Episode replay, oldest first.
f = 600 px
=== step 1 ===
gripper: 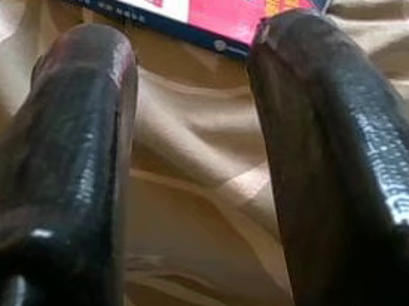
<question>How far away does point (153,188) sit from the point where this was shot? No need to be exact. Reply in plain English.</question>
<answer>The distance from the camera to point (153,188) is 25 cm.</answer>
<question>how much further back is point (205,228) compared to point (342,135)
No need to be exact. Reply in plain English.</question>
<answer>Taking point (342,135) as the reference, point (205,228) is farther away by 18 cm.</answer>
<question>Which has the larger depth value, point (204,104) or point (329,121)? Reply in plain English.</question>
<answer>Measured from the camera, the farther of point (204,104) and point (329,121) is point (204,104).</answer>
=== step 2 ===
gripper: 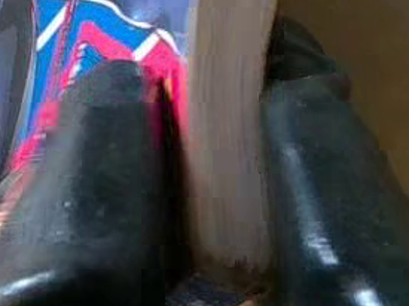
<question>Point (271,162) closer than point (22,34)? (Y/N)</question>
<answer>Y</answer>
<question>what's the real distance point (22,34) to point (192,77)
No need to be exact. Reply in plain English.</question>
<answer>The actual distance between point (22,34) and point (192,77) is close to 10 cm.</answer>
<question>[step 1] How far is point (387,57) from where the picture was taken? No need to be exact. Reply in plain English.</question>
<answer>Along the camera's viewing axis, point (387,57) is 26 cm out.</answer>
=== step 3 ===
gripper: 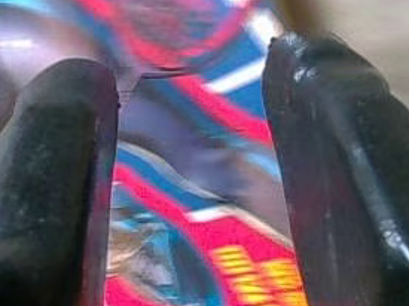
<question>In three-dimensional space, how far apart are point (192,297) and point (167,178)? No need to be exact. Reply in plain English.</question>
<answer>The estimated distance from point (167,178) to point (192,297) is 3 cm.</answer>
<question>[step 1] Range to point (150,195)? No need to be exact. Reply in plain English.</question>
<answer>The camera depth at point (150,195) is 25 cm.</answer>
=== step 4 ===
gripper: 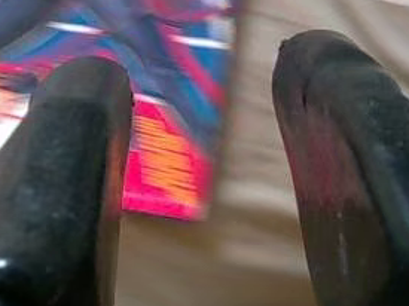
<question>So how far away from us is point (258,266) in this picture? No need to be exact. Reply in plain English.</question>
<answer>Point (258,266) has a depth from the camera of 26 cm.</answer>
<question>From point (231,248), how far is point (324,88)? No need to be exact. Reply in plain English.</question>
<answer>The actual distance between point (231,248) and point (324,88) is close to 19 cm.</answer>
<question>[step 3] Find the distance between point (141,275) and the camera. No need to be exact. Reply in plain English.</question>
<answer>Point (141,275) lies at roughly 14 cm from the camera.</answer>
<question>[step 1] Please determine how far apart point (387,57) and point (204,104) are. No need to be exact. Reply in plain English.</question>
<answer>The segment joining point (387,57) and point (204,104) has a length of 8 cm.</answer>
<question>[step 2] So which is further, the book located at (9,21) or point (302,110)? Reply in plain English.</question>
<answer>Depth comparison of the book located at (9,21) and point (302,110): the farther is the book located at (9,21).</answer>
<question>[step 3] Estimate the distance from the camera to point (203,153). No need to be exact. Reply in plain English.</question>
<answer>Point (203,153) has a depth from the camera of 13 cm.</answer>
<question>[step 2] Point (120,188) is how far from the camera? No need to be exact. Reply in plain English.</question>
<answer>Point (120,188) sits 6 cm from the camera.</answer>
